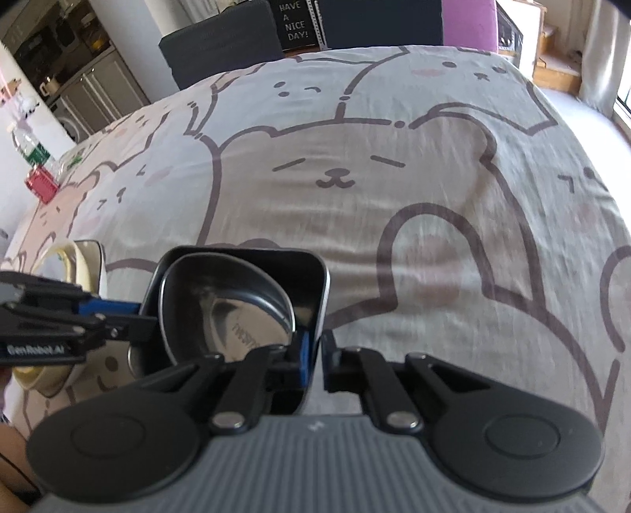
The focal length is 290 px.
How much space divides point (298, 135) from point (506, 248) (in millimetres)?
255

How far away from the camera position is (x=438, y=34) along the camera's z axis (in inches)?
25.34

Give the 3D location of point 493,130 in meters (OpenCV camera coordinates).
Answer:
(0.204, -0.158, 0.263)

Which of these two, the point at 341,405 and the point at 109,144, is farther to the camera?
the point at 109,144

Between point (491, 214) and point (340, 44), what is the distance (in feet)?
2.945

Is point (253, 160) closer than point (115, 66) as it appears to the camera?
Yes

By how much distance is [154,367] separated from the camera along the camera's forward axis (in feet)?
0.553

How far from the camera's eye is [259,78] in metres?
0.440

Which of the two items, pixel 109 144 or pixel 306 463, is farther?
pixel 109 144

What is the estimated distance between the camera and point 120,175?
39.9cm

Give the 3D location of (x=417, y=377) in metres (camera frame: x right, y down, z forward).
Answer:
(0.029, 0.031, 0.076)

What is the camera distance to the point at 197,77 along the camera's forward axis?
31.54 inches

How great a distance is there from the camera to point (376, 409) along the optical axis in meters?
0.061

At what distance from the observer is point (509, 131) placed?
10.15 inches

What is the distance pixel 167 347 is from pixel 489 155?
33.0 centimetres

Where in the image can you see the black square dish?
(316, 284)

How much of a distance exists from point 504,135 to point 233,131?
13.65 inches

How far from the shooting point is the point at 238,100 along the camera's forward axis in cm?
41.1
